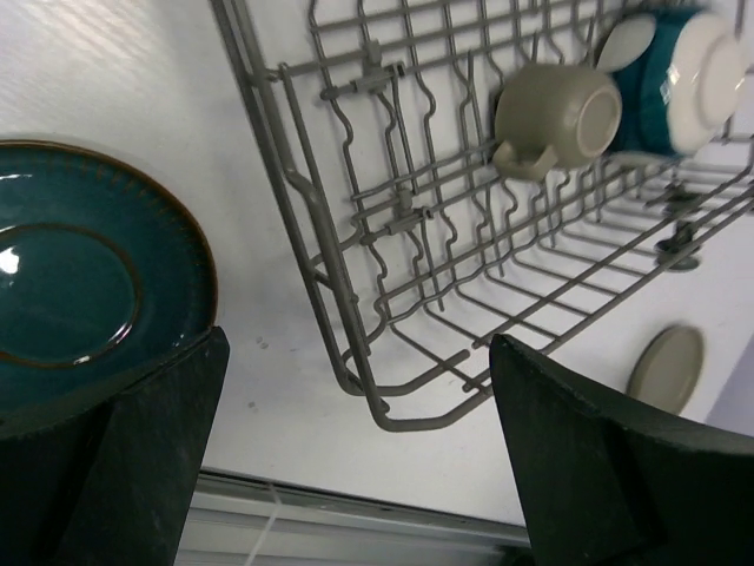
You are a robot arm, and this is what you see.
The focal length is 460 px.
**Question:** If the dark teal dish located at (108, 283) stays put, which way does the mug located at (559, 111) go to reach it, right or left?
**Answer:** left

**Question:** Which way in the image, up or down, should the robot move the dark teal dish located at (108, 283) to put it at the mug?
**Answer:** up

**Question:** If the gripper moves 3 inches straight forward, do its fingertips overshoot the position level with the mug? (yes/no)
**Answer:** no

